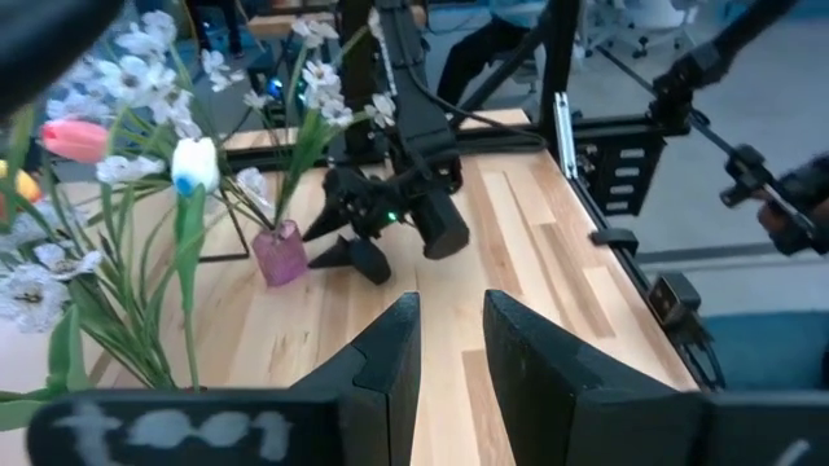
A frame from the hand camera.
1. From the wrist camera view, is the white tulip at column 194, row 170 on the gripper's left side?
Yes.
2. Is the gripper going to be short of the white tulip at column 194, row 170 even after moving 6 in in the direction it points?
Yes.
